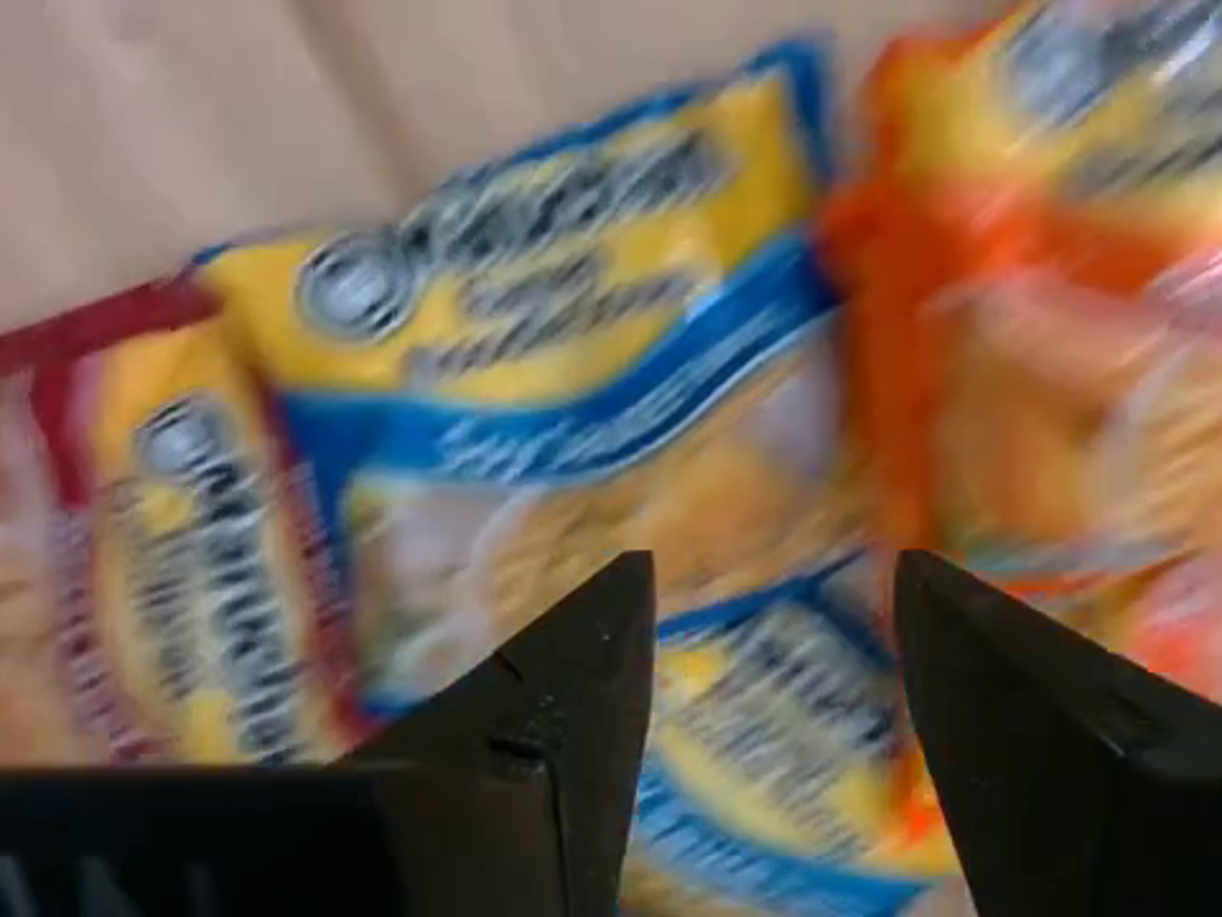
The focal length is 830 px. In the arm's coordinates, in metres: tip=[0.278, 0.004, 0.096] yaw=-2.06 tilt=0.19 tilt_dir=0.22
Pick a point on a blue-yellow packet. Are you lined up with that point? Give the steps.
Blue-yellow packet: at (594, 406)
Where the gripper would land: (811, 462)
Error right in the picture ≈ -0.049 m
Error up in the picture ≈ 0.014 m
Picture right, in the arm's axes = (cos(yaw), sin(yaw)) = (cos(-2.06), sin(-2.06)) = (-0.470, -0.883)
Picture up, in the arm's axes = (-sin(yaw), cos(yaw)) = (0.883, -0.470)
Move = error right × picture right + error up × picture up = -0.049 × (-0.470, -0.883) + 0.014 × (0.883, -0.470) = (0.035, 0.037) m
New position = tip + move = (0.278, 0.004) + (0.035, 0.037) = (0.313, 0.041) m
Distance to move = √(0.035² + 0.037²) = 0.051 m
Lined up (within 0.02 m)? 0.051 ≥ 0.02, so no
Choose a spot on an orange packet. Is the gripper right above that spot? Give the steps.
Orange packet: at (1179, 281)
Where the gripper would land: (811, 462)
Error right in the picture ≈ 0.065 m
Error up in the picture ≈ 0.041 m
Picture right, in the arm's axes = (cos(yaw), sin(yaw)) = (cos(-2.06), sin(-2.06)) = (-0.470, -0.883)
Picture up, in the arm's axes = (-sin(yaw), cos(yaw)) = (0.883, -0.470)
Move = error right × picture right + error up × picture up = 0.065 × (-0.470, -0.883) + 0.041 × (0.883, -0.470) = (0.006, -0.077) m
New position = tip + move = (0.278, 0.004) + (0.006, -0.077) = (0.284, -0.073) m
Distance to move = √(0.006² + (-0.077)²) = 0.077 m
Lined up (within 0.02 m)? 0.077 ≥ 0.02, so no
